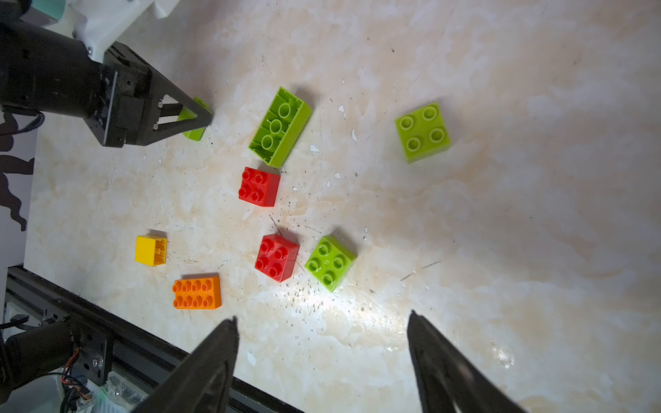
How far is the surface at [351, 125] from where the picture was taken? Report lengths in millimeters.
It's 215 millimeters away.

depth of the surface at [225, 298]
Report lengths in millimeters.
Its depth is about 263 millimeters.

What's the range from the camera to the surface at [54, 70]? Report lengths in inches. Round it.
Approximately 7 inches.

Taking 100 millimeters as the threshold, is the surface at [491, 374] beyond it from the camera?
Yes

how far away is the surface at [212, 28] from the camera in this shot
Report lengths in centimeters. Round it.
Looks like 29 centimeters.

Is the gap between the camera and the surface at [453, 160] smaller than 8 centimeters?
No

